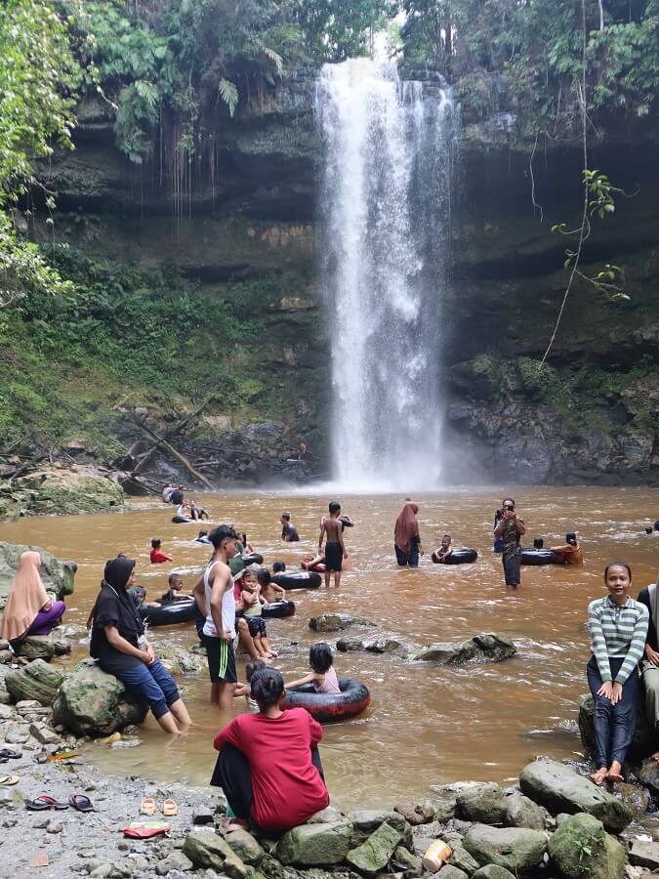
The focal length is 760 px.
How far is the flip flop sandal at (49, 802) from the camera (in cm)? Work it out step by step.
Edges: (24, 805), (68, 803)
True span ≈ 24.4 cm
Span in the image = sqrt((68 - 24)^2 + (805 - 803)^2) = 44 px
Distance from the camera = focal length * true span / span in the image = 760 * 24.4 / 44 = 421.5 cm
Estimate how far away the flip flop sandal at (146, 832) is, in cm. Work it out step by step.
Edges: (122, 835), (170, 829)
True span ≈ 24.8 cm
Span in the image = sqrt((170 - 122)^2 + (835 - 829)^2) = 48 px
Distance from the camera = focal length * true span / span in the image = 760 * 24.8 / 48 = 392.7 cm
